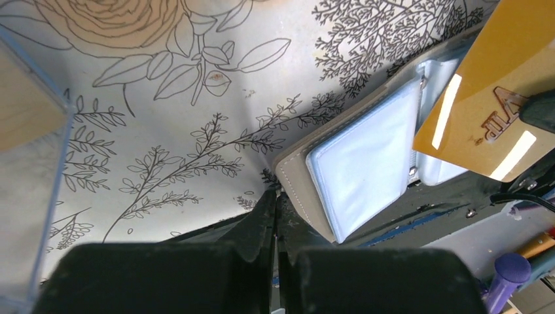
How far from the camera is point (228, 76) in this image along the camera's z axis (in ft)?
0.324

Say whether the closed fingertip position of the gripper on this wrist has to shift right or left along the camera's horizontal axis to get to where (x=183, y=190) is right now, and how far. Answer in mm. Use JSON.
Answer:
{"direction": "left", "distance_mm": 40}

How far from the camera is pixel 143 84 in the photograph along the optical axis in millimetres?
90

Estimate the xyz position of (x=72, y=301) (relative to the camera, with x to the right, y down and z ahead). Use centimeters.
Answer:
(-2.2, 1.5, 3.0)

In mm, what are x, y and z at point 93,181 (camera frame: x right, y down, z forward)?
(-70, 8, 106)

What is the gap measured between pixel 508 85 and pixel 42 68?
166 mm

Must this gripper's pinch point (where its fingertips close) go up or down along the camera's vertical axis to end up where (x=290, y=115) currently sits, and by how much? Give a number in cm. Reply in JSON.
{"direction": "up", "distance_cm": 3.8}

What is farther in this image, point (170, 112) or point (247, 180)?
point (247, 180)

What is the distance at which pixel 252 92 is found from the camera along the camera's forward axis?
10.6 centimetres

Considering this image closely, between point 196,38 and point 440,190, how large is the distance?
8.63 inches

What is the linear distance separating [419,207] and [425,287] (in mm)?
227

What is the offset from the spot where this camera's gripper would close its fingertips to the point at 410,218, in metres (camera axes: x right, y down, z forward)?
(0.115, 0.032, 0.092)

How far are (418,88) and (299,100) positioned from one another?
0.177 feet

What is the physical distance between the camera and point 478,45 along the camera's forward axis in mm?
112

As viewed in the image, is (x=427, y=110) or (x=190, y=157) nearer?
(x=190, y=157)

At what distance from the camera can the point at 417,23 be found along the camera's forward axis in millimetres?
113

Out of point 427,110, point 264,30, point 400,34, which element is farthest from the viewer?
point 427,110

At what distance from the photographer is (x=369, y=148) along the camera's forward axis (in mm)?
131

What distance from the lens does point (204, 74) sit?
9.5 cm

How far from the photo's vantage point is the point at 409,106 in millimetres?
127

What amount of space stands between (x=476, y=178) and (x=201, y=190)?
22.9 centimetres

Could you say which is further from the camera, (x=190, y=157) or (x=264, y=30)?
(x=190, y=157)

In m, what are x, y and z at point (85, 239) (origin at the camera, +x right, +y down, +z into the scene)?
(-0.086, 0.035, 0.123)

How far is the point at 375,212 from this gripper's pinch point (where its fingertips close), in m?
0.064

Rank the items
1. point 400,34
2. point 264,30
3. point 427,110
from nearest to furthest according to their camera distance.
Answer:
point 264,30, point 400,34, point 427,110

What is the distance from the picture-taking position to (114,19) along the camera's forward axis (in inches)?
2.99

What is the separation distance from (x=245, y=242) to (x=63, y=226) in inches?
3.40
